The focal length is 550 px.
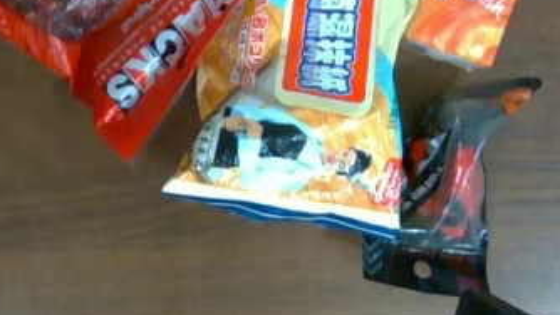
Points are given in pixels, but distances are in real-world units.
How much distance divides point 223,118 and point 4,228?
0.159 m

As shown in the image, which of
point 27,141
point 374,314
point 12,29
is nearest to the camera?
point 12,29

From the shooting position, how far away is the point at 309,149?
29.0cm

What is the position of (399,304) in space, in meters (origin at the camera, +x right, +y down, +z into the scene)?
(0.071, 0.089, 0.353)

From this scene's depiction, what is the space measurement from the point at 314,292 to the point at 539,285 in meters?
0.137

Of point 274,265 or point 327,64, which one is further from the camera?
point 274,265

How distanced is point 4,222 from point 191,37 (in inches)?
6.43

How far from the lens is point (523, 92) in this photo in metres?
0.315

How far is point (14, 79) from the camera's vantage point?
0.311 meters

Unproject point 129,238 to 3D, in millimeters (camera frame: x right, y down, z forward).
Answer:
(-92, 50, 327)

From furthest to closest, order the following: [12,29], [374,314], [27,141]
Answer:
[374,314], [27,141], [12,29]

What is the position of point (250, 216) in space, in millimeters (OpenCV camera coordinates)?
(-17, 33, 309)

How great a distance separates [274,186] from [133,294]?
0.381 feet

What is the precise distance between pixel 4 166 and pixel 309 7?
20.5cm

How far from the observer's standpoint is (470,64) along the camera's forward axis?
331 mm

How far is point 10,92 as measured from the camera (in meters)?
0.311

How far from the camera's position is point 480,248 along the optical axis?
0.348 meters

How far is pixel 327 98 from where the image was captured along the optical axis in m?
0.290

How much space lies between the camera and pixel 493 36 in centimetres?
32.4

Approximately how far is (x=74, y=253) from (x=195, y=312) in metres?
0.083

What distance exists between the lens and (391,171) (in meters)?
0.310

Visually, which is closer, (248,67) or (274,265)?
(248,67)

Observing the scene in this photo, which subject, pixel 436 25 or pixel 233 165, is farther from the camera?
pixel 436 25
